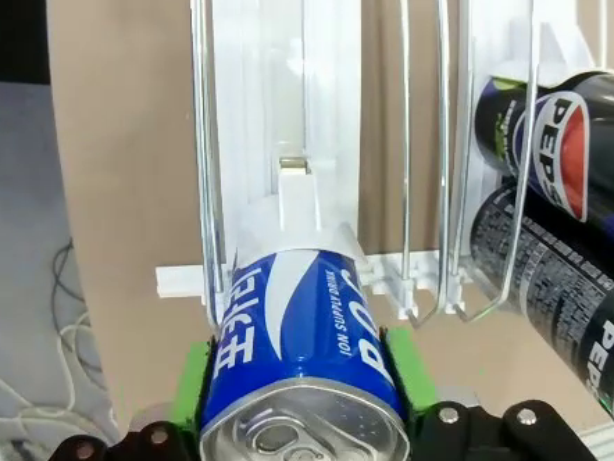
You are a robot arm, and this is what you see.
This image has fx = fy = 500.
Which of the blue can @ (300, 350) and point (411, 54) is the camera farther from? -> Point (411, 54)
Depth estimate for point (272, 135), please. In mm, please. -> 225 mm
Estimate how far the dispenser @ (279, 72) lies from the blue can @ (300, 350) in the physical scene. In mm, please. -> 139 mm
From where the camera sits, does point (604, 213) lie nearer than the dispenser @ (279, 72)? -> Yes
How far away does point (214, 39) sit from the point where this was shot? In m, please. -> 0.207 m
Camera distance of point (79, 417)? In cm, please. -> 133.9 cm
